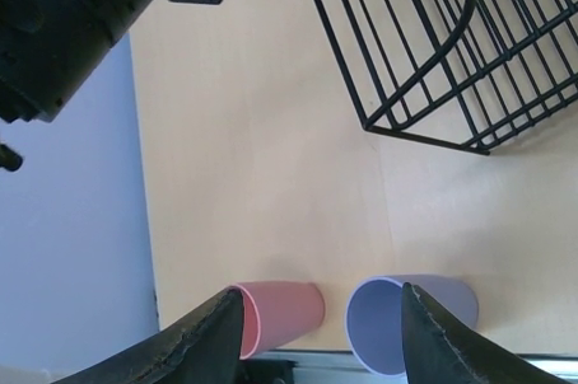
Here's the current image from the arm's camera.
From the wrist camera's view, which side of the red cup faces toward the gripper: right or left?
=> right
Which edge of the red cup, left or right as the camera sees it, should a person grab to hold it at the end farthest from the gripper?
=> left
